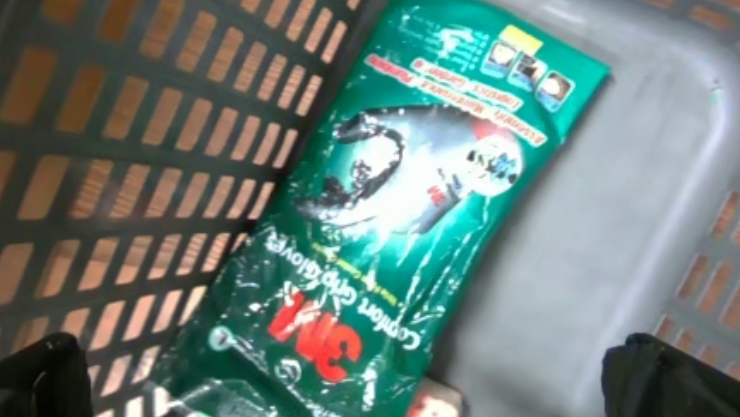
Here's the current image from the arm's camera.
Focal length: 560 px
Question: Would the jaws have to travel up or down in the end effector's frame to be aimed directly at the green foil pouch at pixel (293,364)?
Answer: Down

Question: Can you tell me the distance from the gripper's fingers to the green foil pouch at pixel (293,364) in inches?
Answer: Around 9.4 inches

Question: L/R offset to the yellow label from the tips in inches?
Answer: Right 3.6 inches

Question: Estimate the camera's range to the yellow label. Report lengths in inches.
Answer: Around 12.4 inches

